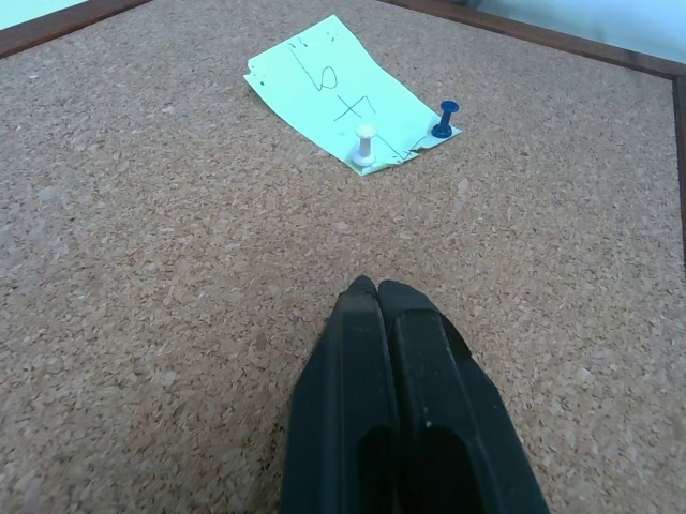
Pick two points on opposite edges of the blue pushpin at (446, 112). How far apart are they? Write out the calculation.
Real size ~ 1.4 cm
Opposite edges: (439, 137), (451, 100)
Size in the image = sqrt((451 - 439)**2 + (137 - 100)**2) = 39 px
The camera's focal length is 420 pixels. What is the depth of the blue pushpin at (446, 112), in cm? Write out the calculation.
Depth = focal length * real size / size in the image = 420 * 1.4 / 39 = 15.1 cm
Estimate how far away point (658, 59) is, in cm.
21.9
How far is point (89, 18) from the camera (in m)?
0.194
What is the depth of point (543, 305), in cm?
11.2
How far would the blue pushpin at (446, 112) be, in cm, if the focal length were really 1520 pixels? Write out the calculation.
Depth = focal length * real size / size in the image = 1520 * 1.4 / 39 = 54.6 cm
